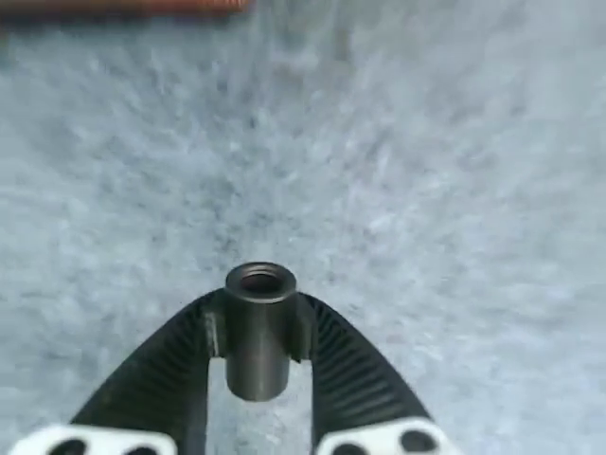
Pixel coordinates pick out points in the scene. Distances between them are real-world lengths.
Question: distance the spot at <269, 81> and the spot at <69, 14>
Answer: 6.0 cm

Question: The spot at <126, 336> and the spot at <158, 41>: which is further from the camera?
Answer: The spot at <126, 336>

Question: For this image, determine the depth of the spot at <560, 41>.
Answer: 12.9 cm

